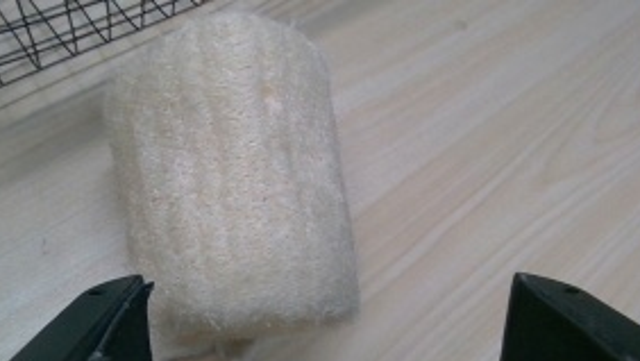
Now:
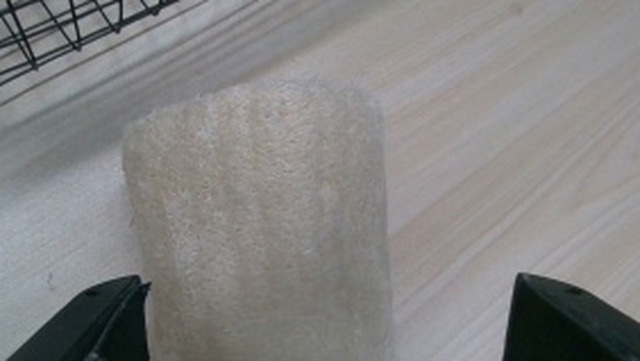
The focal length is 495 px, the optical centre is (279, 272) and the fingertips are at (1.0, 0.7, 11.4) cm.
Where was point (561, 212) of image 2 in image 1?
[531, 189]
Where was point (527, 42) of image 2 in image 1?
[475, 49]
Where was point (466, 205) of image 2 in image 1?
[434, 183]
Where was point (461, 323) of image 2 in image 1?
[442, 292]
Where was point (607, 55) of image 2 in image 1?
[552, 59]
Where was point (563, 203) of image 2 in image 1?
[532, 181]
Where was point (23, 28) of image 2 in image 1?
[35, 43]
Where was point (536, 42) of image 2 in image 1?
[483, 49]
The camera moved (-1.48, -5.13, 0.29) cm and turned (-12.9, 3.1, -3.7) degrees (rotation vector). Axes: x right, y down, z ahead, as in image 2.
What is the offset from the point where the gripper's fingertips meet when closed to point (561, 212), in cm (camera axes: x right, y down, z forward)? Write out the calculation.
In image 1: (531, 189)
Lens distortion: small
Corrected for the turn = (531, 189) rotated by (12.9, -3.1, 3.7) degrees = (521, 89)
Parallax in y = 89 - 212 = -123 px
Pixels from centre = 89 - 272 = -183 px
Depth = (focal length * move down - pixels from centre * move ahead) / parallax = (495 * (-5.13) - (-183) * 0.29) / (-123) = (-2539.35 - (-53.07)) / (-123) = -2486.28 / (-123) = 20.2 cm
Right of the camera = (x - centre x) * depth / focal length = (561 - 279) * 20.2 / 495 = 11.5 cm
Down from the camera = (y - centre y) * depth / focal length = (212 - 272) * 20.2 / 495 = -2.4 cm
Offset = (right, down, depth) - fingertips = (11.5, -2.4, 20.2) - (1.0, 0.7, 11.4) = (10.5, -3.1, 8.8) cm
Between the fingers? no
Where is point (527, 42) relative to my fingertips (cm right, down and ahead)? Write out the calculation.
In image 1: (475, 49)
Lens distortion: small
Corrected for the turn = (475, 49) rotated by (12.9, -3.1, 3.7) degrees = (488, -81)
Parallax in y = -81 - 42 = -123 px
Pixels from centre = -81 - 272 = -353 px
Depth = (focal length * move down - pixels from centre * move ahead) / parallax = (495 * (-5.13) - (-353) * 0.29) / (-123) = (-2539.35 - (-102.37)) / (-123) = -2436.98 / (-123) = 19.8 cm
Right of the camera ~ 10.0 cm
Down from the camera ~ -9.4 cm
Offset = (right, down, depth) - fingertips = (10.0, -9.4, 19.8) - (1.0, 0.7, 11.4) = (9.0, -10.1, 8.4) cm
Between the fingers? no
